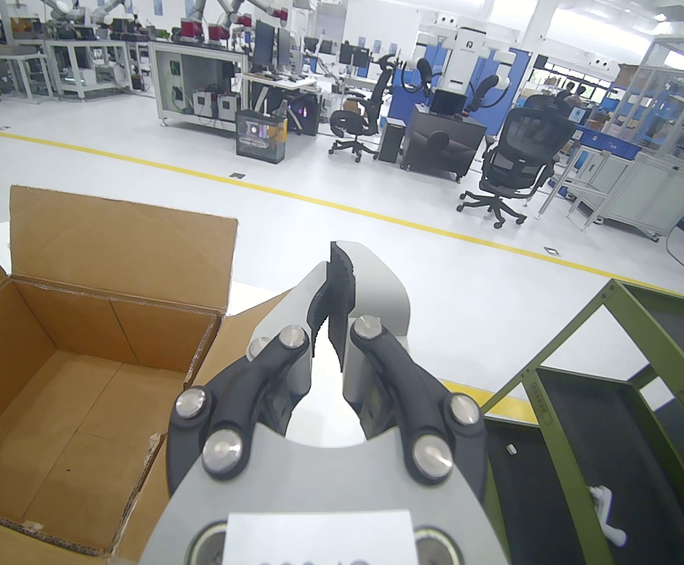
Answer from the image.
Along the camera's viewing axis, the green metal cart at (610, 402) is 0.77m out.
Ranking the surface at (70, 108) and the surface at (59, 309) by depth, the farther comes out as the surface at (70, 108).
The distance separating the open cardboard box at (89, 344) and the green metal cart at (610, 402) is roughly 1.25m.
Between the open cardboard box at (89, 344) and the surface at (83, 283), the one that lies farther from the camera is the open cardboard box at (89, 344).
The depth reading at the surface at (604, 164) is 2.66m.
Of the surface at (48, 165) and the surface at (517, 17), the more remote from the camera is the surface at (517, 17).
